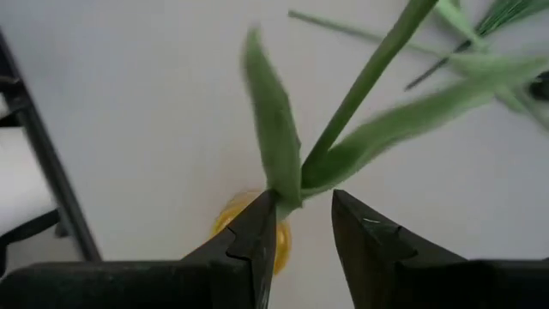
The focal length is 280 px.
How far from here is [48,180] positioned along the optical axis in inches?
11.18

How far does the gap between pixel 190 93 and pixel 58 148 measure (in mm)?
147

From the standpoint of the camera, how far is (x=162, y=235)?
0.294 metres

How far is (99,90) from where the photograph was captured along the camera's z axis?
0.290 metres

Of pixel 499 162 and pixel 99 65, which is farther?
pixel 499 162

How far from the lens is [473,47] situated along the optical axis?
0.318 meters

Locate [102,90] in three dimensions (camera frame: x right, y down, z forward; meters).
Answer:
(-0.185, -0.068, 0.290)

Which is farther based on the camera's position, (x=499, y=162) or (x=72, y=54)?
(x=499, y=162)

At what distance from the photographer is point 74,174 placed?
288mm

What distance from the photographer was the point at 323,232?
30.4 centimetres

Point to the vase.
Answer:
(282, 244)

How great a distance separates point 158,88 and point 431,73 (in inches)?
11.93

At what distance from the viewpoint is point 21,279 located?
3.4 cm

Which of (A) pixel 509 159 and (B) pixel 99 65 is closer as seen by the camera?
(B) pixel 99 65

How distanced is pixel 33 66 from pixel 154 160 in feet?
0.517

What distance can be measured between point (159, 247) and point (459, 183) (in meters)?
0.341

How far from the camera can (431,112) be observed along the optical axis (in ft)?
1.026

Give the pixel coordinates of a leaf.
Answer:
(285, 199)

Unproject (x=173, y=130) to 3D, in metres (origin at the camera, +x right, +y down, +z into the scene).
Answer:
(-0.111, -0.026, 0.295)
